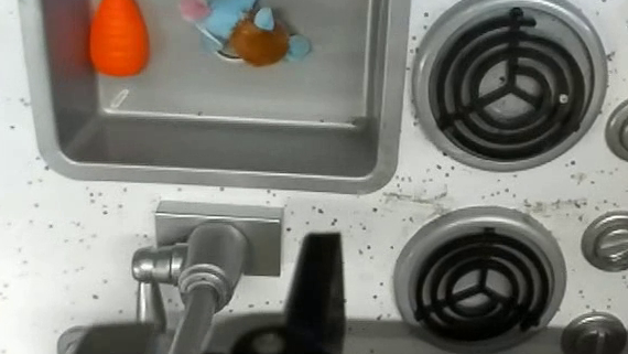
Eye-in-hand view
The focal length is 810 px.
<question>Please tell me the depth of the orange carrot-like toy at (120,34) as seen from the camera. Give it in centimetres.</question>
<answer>65.2 centimetres from the camera.</answer>
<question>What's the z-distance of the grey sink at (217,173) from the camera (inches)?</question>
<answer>Close to 24.7 inches.</answer>
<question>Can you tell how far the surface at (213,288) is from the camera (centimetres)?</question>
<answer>Roughly 57.9 centimetres from the viewpoint.</answer>
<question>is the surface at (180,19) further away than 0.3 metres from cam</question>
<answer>yes</answer>
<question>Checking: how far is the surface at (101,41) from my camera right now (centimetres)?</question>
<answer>65.6 centimetres.</answer>
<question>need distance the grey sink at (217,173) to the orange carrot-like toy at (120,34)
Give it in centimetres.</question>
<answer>I'd say 13.4 centimetres.</answer>
